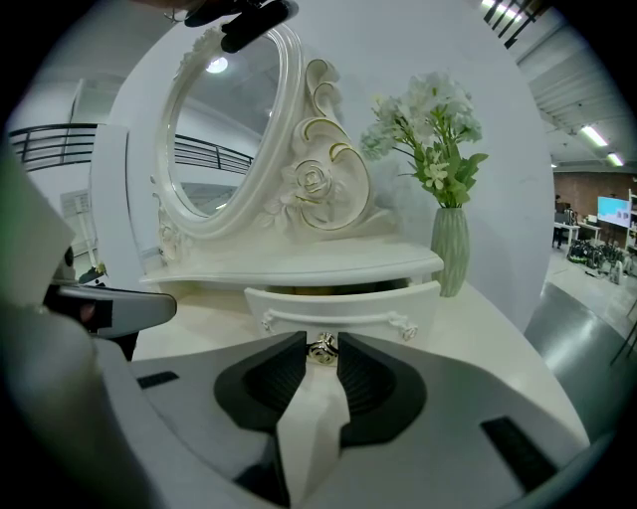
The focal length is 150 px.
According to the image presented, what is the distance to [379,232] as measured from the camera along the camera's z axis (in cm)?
22.2

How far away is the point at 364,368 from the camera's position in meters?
0.068

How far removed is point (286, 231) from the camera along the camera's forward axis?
0.260 m

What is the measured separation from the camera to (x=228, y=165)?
134.43 inches

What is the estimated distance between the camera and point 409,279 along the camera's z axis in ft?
0.381

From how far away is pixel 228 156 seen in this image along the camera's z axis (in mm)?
3274

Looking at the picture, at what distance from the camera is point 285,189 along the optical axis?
0.788ft

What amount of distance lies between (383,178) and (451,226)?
0.500ft

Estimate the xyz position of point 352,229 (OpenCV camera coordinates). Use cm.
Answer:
(4.9, -4.3, 22.7)

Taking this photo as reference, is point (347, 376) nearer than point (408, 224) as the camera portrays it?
Yes

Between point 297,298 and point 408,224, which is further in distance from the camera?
point 408,224

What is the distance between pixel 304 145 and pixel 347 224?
0.147 m

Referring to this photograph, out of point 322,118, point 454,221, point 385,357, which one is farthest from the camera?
point 322,118

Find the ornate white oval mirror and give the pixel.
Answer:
(215,129)

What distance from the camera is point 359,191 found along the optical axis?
0.682 ft

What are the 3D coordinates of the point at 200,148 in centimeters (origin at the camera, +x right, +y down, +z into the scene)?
(-295.8, -266.4, 260.3)

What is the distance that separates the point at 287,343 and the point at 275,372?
0.071 feet

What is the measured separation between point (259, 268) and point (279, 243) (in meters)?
0.125
